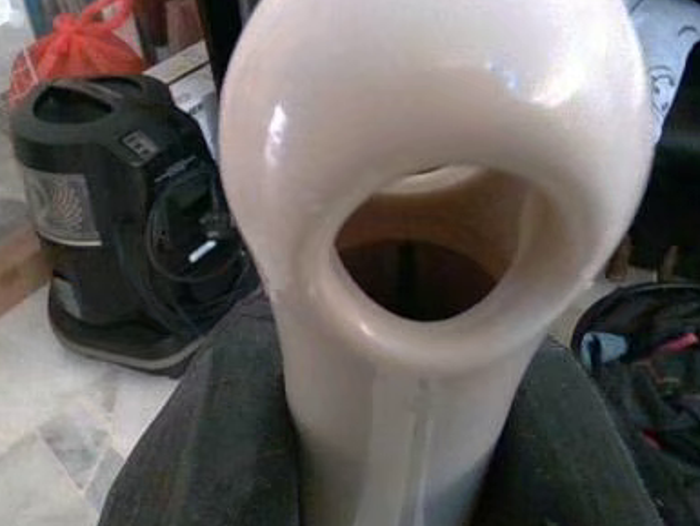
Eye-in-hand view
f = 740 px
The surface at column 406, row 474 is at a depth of 7 cm.
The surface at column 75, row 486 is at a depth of 95 cm.
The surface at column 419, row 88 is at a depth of 7 cm.
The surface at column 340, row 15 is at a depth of 7 cm.
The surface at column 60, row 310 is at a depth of 109 cm.
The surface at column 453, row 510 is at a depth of 7 cm.
